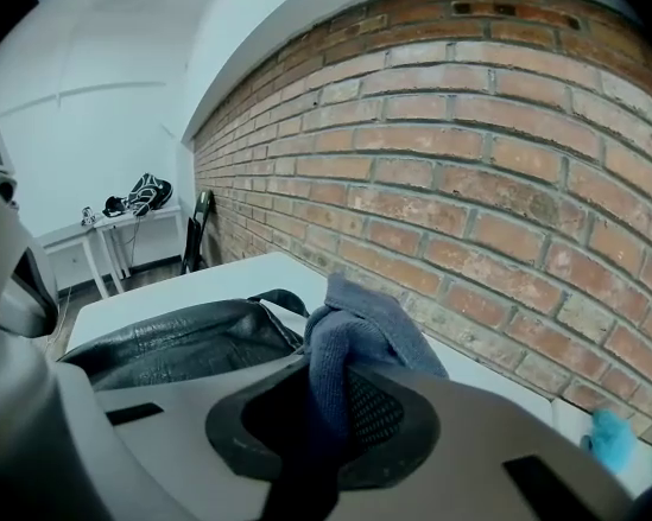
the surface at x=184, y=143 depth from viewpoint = 56 inches
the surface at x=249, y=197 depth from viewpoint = 28 inches
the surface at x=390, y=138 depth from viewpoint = 11 inches
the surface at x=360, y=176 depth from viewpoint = 14 inches
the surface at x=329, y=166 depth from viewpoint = 15 inches
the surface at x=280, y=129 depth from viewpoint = 19 inches
